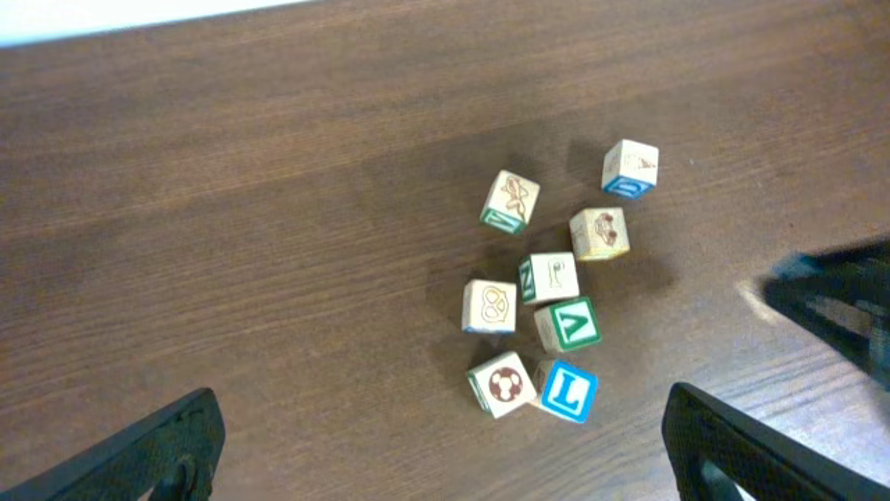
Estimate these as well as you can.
Prompt: How far should the hand move laterally to line up with the blue-and-white-topped block at pixel 566,384? No need to be exact.
Response: right 0.08 m

Prompt: Suppose you drive the end effector forward by 0.08 m. Would you still come up short of the blue-and-white-topped block at pixel 566,384?
Response: yep

